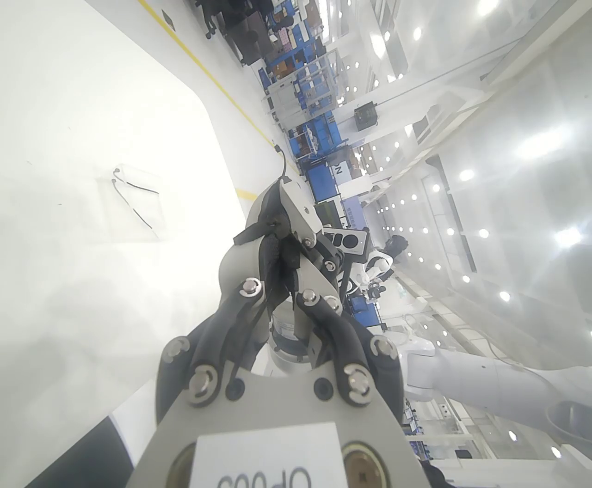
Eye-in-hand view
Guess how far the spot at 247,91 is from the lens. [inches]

140.7

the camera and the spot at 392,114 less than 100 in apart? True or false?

False

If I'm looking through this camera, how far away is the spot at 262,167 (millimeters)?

3201

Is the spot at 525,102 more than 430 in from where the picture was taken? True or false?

False

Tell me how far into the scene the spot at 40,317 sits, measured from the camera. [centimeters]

19.5

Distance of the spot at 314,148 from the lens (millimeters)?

6427

